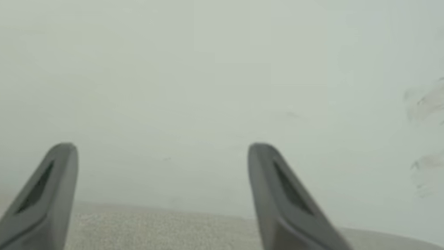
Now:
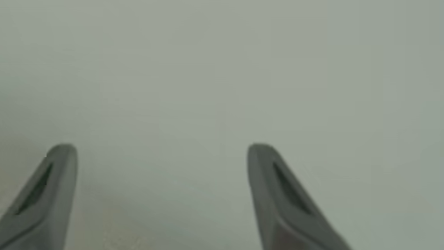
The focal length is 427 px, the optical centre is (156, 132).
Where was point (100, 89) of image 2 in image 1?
[12, 113]
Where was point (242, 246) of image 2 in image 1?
[181, 193]
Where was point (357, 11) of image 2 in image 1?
out of view
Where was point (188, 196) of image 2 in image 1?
[121, 172]
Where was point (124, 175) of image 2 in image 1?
hidden
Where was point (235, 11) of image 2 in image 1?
[93, 6]
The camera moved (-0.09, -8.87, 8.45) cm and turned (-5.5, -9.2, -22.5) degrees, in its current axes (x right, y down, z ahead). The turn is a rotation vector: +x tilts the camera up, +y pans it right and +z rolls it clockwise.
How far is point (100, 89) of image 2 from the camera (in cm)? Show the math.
Same point in image 1: (12, 113)
Lens distortion: small
Corrected for the turn = (12, 113) rotated by (5.5, 9.2, 22.5) degrees = (107, 34)
Disparity in y = 34 - 89 = -55 px
Pixels from centre = 34 - 132 = -98 px
Depth = (focal length · move down - pixels from centre · move ahead) / disparity = (427 · (-8.87) - (-98) · 8.45) / (-55) = (-3787.49 - (-828.1)) / (-55) = -2959.39 / (-55) = 53.8 cm
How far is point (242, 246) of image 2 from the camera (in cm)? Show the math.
Same point in image 1: (181, 193)
Lens distortion: small
Corrected for the turn = (181, 193) rotated by (5.5, 9.2, 22.5) degrees = (231, 172)
Disparity in y = 172 - 246 = -74 px
Pixels from centre = 172 - 132 = 40 px
Depth = (focal length · move down - pixels from centre · move ahead) / disparity = (427 · (-8.87) - 40 · 8.45) / (-74) = (-3787.49 - 338) / (-74) = -4125.49 / (-74) = 55.7 cm
